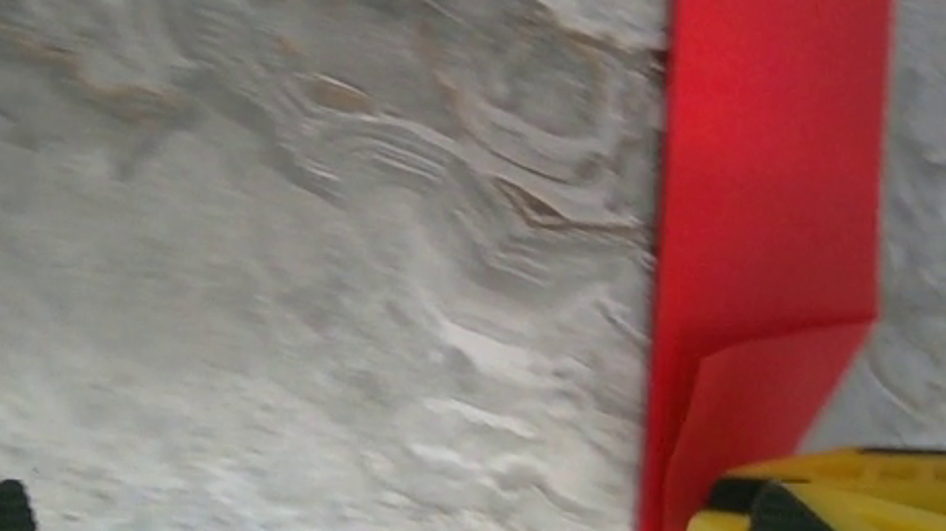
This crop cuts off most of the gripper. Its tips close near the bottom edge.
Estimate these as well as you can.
Operator: How much lateral travel brings the tool tip in line with the red paper @ column 765, row 307?
Robot: right: 4.0 in
Operator: how far do the fingers have to go forward to get to the red paper @ column 765, row 307
Robot: around 4.7 in
